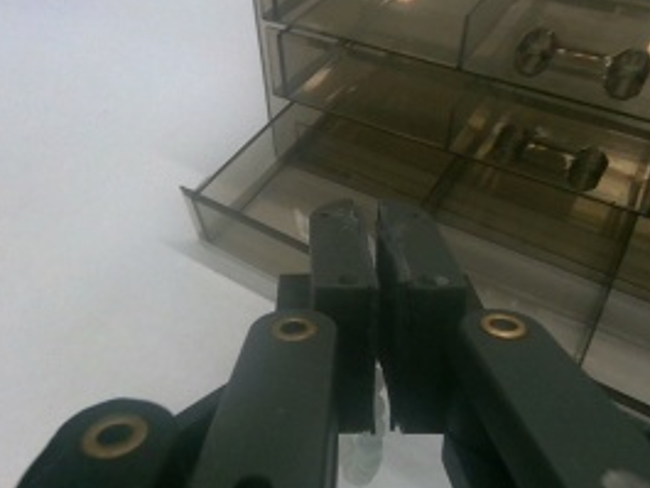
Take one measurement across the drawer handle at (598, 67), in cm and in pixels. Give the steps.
Physical size ≈ 3.5 cm
Endpoints: (517, 49), (646, 78)
Apparent size = √((646 - 517)² + (78 - 49)²) = 132 px
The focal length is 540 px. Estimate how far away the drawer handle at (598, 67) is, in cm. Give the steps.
Distance from the camera = focal length × physical size / apparent size = 540 × 3.5 / 132 = 14.3 cm
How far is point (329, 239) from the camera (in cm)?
9.4
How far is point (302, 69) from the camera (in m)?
0.208
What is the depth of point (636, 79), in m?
0.142
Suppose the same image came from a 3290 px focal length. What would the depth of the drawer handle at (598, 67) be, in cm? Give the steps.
Distance from the camera = focal length × physical size / apparent size = 3290 × 3.5 / 132 = 87.2 cm
